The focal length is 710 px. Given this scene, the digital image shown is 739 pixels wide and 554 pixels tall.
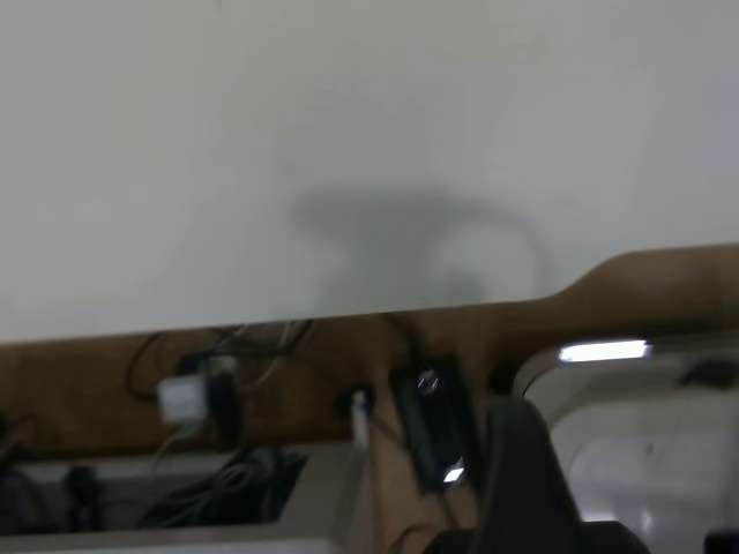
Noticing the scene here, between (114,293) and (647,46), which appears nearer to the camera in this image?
(647,46)

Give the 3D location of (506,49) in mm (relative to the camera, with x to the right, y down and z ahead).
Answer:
(80, -146, 440)

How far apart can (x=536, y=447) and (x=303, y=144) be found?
381mm

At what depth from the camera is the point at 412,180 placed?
0.456 metres

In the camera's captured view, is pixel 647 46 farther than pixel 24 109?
No

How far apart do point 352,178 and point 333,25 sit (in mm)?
96

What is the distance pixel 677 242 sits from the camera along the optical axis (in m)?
0.445

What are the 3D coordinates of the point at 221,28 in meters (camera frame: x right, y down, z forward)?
(-0.100, -0.165, 0.456)

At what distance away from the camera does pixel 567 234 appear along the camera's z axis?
45.0 centimetres

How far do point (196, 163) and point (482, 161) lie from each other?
7.33 inches

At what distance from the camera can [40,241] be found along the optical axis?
48.5 cm

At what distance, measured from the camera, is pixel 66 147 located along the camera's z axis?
47.5 centimetres

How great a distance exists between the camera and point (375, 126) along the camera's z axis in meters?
0.454

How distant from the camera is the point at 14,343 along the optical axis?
0.528 m

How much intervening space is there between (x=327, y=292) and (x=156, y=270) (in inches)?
4.61

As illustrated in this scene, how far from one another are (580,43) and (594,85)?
2.7 centimetres

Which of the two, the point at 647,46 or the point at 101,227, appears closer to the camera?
the point at 647,46

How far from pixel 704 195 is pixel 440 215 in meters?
0.162

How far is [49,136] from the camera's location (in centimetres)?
47.5

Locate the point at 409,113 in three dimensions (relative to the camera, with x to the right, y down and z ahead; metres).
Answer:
(0.020, -0.109, 0.451)

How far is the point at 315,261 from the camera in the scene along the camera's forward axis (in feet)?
1.536
